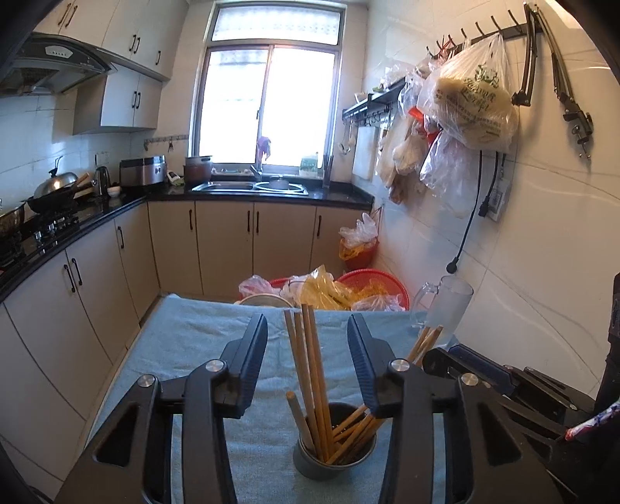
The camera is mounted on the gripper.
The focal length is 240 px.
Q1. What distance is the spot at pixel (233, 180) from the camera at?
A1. 1.71 m

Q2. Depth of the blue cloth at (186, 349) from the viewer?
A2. 0.38 m

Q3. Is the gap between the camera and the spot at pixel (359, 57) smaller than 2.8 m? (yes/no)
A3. yes

